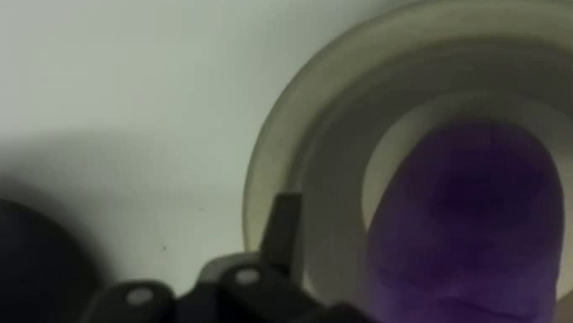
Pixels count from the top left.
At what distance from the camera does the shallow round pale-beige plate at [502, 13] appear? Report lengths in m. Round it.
Roughly 0.16 m.
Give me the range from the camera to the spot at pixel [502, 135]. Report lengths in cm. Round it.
19 cm.
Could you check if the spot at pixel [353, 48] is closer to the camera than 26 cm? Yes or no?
Yes.
